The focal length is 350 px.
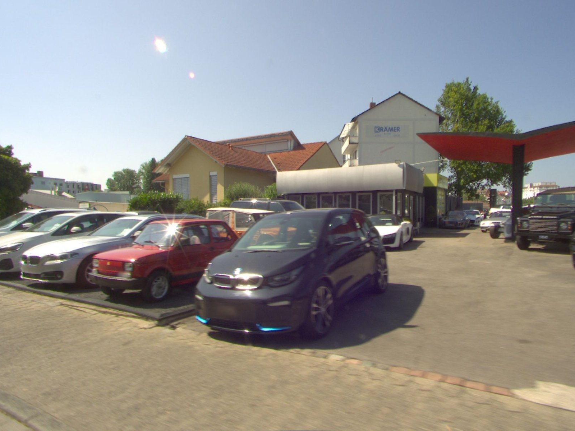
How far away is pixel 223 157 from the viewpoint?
25433 mm

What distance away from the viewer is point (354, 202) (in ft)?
62.6

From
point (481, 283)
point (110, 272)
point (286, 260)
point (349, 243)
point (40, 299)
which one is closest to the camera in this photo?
point (286, 260)

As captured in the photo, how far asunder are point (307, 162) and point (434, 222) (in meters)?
11.3

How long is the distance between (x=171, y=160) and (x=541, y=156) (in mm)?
24339

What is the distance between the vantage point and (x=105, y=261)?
5991 mm

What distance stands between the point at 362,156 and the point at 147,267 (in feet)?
133

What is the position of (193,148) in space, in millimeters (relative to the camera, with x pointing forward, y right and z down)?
(27206, -7112, -4889)

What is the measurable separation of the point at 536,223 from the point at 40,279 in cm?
1360

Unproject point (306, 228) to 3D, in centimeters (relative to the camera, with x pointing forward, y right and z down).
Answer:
(638, 34, 23)

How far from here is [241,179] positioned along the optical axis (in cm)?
2700

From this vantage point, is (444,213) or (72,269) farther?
(444,213)

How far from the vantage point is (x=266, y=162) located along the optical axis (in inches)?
1226

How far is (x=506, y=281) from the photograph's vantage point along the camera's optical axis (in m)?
7.36

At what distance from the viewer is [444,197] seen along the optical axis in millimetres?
30858

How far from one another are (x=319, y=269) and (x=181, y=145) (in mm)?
24703

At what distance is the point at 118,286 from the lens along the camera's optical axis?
5.77 meters

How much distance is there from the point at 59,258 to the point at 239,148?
2474 cm

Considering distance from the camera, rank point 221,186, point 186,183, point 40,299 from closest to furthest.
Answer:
point 40,299 → point 221,186 → point 186,183

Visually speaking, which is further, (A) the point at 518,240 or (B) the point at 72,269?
(A) the point at 518,240

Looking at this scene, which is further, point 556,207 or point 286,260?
point 556,207

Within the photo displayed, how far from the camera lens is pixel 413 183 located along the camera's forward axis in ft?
60.6

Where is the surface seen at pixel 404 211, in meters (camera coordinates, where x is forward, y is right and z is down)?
(18.98, 6.37, -0.25)
